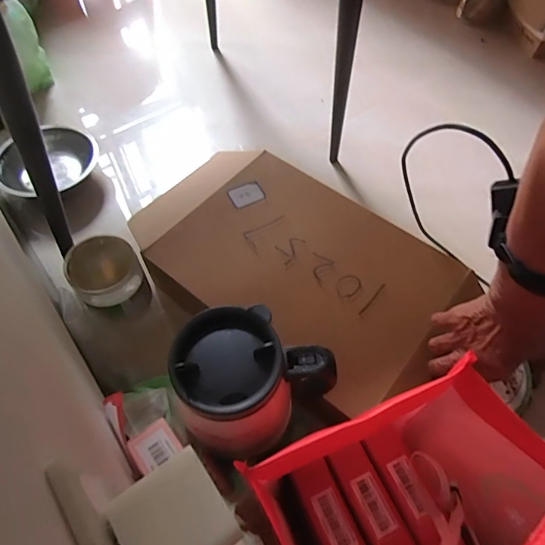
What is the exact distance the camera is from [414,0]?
1.104 metres

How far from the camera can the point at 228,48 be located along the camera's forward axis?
0.975m

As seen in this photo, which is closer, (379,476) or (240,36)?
(379,476)

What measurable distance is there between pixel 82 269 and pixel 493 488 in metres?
0.477

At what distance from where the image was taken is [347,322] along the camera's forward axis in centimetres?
50.9

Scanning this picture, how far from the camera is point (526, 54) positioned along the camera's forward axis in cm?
96.2

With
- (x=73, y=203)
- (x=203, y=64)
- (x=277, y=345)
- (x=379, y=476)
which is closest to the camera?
(x=277, y=345)

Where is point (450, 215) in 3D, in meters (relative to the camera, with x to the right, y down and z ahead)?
(0.300, -0.097, 0.722)

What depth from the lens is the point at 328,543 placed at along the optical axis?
0.333 metres

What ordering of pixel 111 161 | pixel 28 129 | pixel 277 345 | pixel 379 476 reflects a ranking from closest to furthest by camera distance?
pixel 277 345 → pixel 379 476 → pixel 28 129 → pixel 111 161

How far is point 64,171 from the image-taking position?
0.737 m

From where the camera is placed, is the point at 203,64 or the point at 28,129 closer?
the point at 28,129

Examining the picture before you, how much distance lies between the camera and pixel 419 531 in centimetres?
34.1

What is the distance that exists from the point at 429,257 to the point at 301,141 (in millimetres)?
366

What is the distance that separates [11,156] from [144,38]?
3.054 ft

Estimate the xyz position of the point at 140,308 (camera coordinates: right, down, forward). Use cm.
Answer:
(-17.5, 4.8, 56.5)

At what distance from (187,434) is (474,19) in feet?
3.737

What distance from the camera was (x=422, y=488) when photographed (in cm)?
35.3

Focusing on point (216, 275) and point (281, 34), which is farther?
point (281, 34)

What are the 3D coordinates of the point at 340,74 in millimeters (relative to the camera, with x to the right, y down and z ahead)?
(101, -296, 639)

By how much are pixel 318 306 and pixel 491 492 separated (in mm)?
253

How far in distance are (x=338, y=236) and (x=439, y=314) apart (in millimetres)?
178

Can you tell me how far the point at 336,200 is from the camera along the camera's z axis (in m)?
0.614
